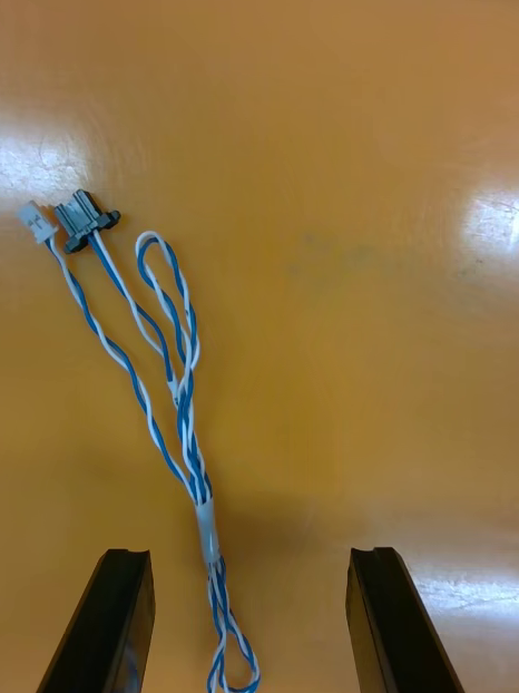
How far into the scene is the spot at 355,322, counting from the camera? Report lengths in centimeters. Reply in plain English. 11.2 centimeters, roughly.
At what distance from the camera does the spot at 150,57 appear? Report lengths in centimeters. Reply in plain English. Depth: 9.9 centimeters.
Tell me the distance from the camera to the spot at 98,644. Report lengths in centimeters. Reply in plain English. 7.7 centimeters or so.
Depth of the spot at 11,615 from the viewer? Report lengths in centimeters. Reply in plain English. I'd estimate 13.2 centimeters.
Work out how far the spot at 310,267 is from the camera's viewpoint. Report lengths in centimeters. Reply in plain English. Somewhere near 10.9 centimeters.
